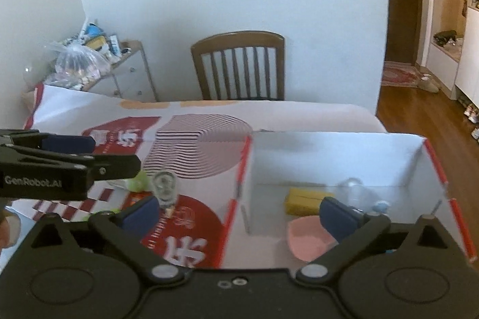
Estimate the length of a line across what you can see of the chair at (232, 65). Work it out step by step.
Actual size ~ 44.4 cm
Opposite edges: (194, 65), (285, 65)
Apparent size = 285 - 194 = 91 px
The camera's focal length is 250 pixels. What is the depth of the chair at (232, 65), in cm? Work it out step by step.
Depth = focal length * actual size / apparent size = 250 * 44.4 / 91 = 122.0 cm
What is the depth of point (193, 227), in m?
0.37
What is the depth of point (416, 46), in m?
2.29
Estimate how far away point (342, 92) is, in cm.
126.8
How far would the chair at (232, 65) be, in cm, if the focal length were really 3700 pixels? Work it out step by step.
Depth = focal length * actual size / apparent size = 3700 * 44.4 / 91 = 1805.3 cm
